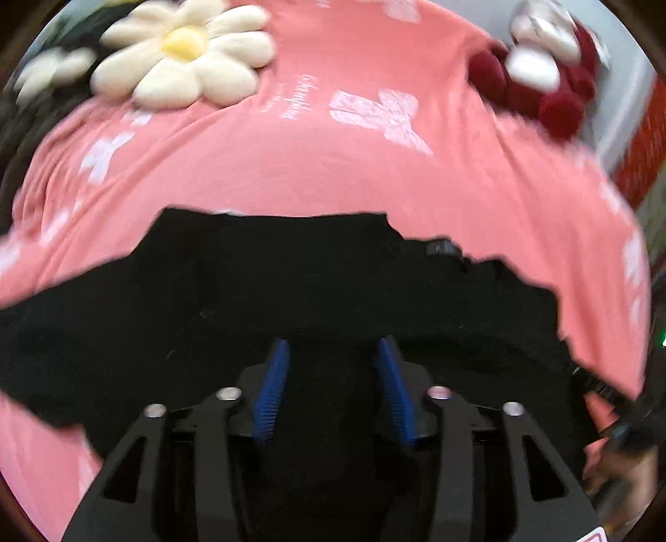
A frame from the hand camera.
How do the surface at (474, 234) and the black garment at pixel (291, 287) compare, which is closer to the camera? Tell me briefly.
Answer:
The black garment at pixel (291, 287), I think.
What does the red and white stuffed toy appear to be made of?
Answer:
It appears to be made of soft, plush fabric.
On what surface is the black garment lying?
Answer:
The black garment is lying on a pink blanket with a pale printed pattern.
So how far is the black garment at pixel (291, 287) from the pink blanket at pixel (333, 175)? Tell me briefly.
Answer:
Around 7.2 inches, point to point.
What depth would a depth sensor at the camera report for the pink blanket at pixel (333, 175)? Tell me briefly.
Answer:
About 11.1 inches.
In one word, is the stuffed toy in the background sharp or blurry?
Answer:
Blurry
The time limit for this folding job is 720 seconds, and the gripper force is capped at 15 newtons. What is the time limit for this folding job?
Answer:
The time limit for this folding job is 720 seconds.
